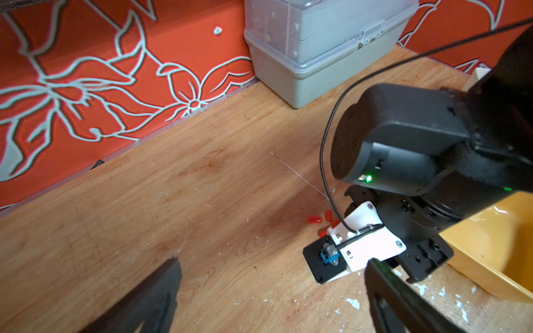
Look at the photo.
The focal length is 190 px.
| fingertip-to-storage box at (x=313, y=42) displacement | 8 centimetres to the right / 12 centimetres up / 34 centimetres forward. |
